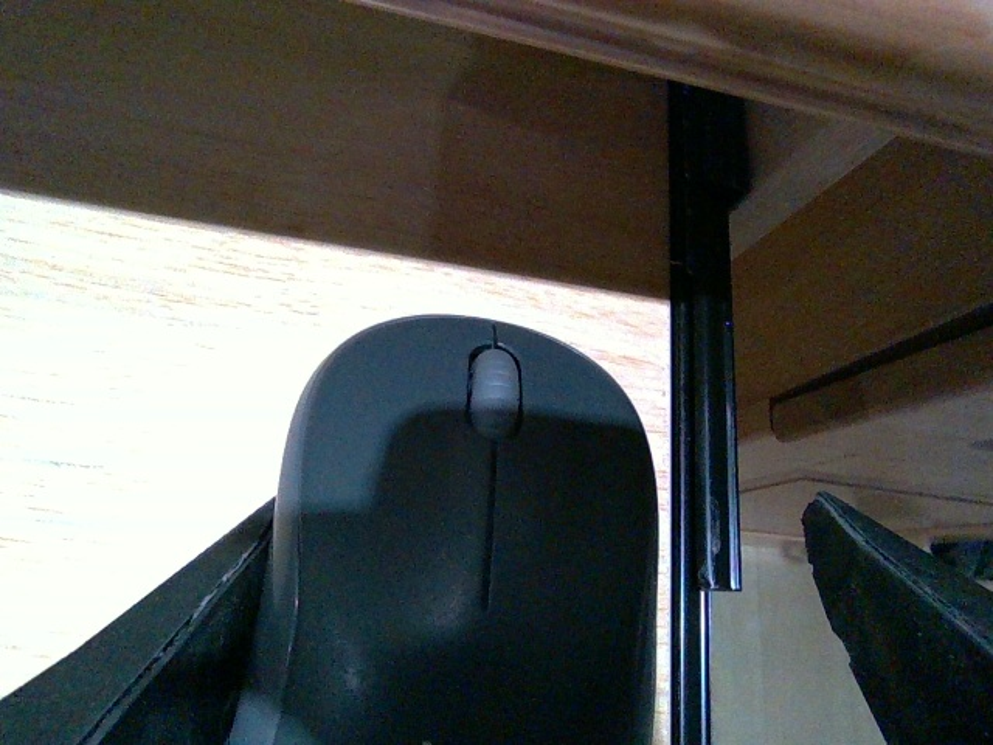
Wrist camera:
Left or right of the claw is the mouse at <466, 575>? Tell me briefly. Left, judging by the image.
